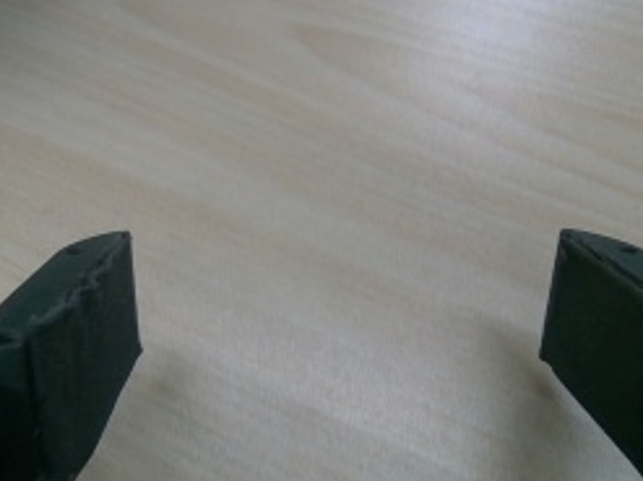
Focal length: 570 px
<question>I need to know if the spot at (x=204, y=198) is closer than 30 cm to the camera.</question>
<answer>Yes</answer>
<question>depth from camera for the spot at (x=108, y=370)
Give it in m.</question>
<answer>Approx. 0.080 m</answer>
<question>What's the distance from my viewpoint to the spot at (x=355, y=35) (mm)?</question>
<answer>Approx. 163 mm</answer>
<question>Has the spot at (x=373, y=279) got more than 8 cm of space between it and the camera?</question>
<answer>Yes</answer>
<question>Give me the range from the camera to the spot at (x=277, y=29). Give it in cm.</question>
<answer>Approx. 16.4 cm</answer>
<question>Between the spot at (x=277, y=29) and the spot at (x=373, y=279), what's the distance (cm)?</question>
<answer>Approx. 8.5 cm</answer>
